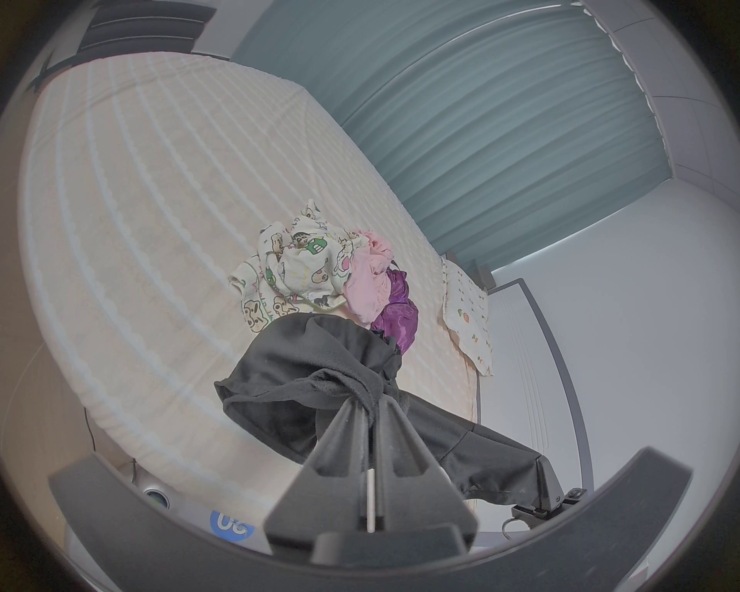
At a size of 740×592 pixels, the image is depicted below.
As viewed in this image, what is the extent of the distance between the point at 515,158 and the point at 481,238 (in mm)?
686

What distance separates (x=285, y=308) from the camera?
1.095 ft

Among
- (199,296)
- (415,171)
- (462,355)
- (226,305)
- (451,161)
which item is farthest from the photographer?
(415,171)

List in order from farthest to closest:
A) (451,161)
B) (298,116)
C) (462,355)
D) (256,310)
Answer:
1. (451,161)
2. (462,355)
3. (298,116)
4. (256,310)

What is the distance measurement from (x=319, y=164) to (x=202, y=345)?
2.193ft

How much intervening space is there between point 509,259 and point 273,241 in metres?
1.842

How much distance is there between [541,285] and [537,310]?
0.853 ft

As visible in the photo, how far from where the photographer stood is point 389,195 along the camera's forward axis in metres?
1.096

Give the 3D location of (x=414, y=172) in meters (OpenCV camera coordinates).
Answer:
(0.346, -0.928, 1.345)

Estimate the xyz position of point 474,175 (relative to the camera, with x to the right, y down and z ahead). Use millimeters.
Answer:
(767, -880, 1220)

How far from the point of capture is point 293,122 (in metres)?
0.607

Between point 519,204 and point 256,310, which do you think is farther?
point 519,204

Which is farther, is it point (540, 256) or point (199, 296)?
point (540, 256)

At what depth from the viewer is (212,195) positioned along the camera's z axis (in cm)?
28.7

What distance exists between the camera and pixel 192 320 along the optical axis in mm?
213

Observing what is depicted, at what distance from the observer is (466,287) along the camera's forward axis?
1151 mm

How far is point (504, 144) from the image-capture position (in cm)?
101.4

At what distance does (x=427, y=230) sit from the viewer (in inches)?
62.76

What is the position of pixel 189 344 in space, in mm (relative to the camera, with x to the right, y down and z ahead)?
(-232, 63, 200)

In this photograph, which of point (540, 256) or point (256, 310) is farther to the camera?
point (540, 256)

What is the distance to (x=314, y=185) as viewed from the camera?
54.3cm

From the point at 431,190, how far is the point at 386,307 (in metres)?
1.300

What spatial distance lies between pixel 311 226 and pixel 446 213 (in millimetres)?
1408
